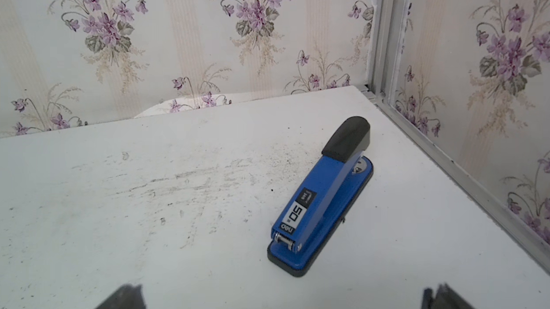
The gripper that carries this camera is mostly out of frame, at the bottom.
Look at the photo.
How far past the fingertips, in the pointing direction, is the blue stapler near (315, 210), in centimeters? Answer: 12.5
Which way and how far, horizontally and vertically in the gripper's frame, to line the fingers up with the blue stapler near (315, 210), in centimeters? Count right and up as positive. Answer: [3.0, -7.0]
